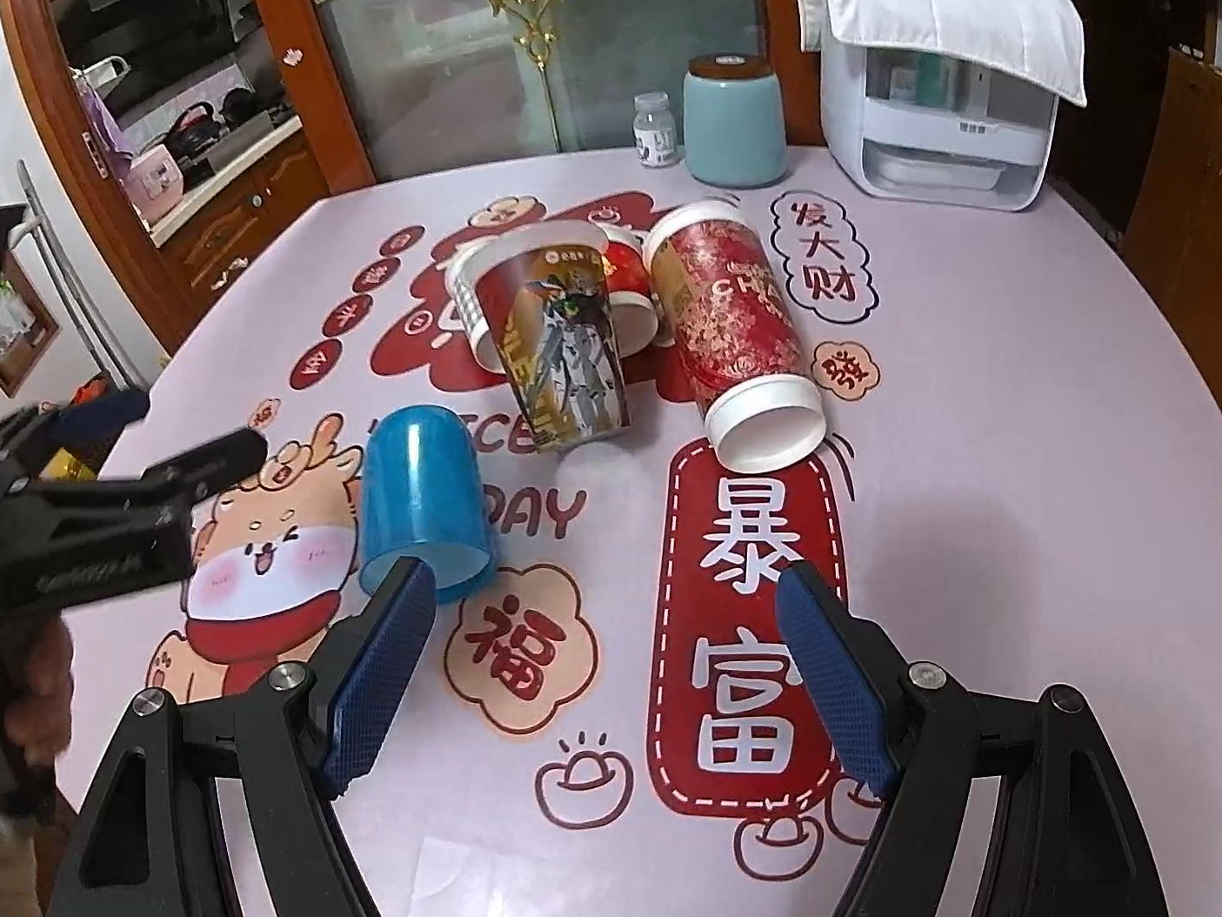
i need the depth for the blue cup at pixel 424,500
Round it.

25 cm

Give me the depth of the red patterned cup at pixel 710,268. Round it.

30 cm

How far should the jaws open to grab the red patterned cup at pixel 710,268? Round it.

7 cm

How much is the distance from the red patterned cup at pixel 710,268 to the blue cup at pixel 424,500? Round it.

21 cm

